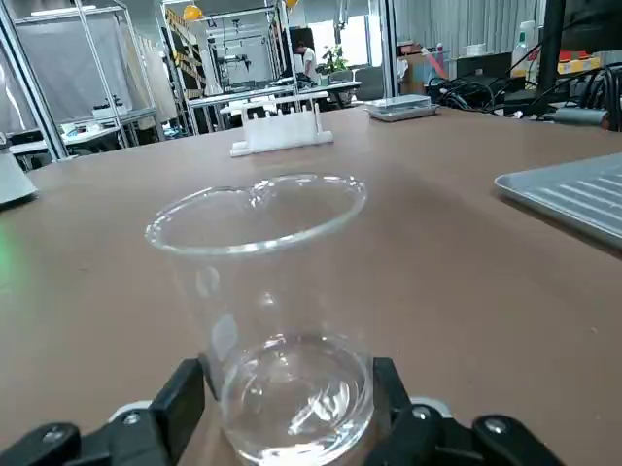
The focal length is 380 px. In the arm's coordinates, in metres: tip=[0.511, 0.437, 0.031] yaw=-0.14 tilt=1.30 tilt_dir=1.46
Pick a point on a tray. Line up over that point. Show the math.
Tray: at (577, 193)
Where the gripper would land: (291, 366)
Error right in the picture ≈ 0.251 m
Error up in the picture ≈ 0.205 m
Picture right, in the arm's axes = (cos(yaw), sin(yaw)) = (cos(-0.14), sin(-0.14)) = (0.990, -0.140)
Picture up, in the arm's axes = (-sin(yaw), cos(yaw)) = (0.140, 0.990)
Move = error right × picture right + error up × picture up = 0.251 × (0.990, -0.140) + 0.205 × (0.140, 0.990) = (0.277, 0.168) m
Target = tip + move = (0.511, 0.437) + (0.277, 0.168) = (0.788, 0.605) m
Distance to move = √(0.277² + 0.168²) = 0.324 m
Lined up before the move (within 0.02 m)? 0.324 ≥ 0.02, so no
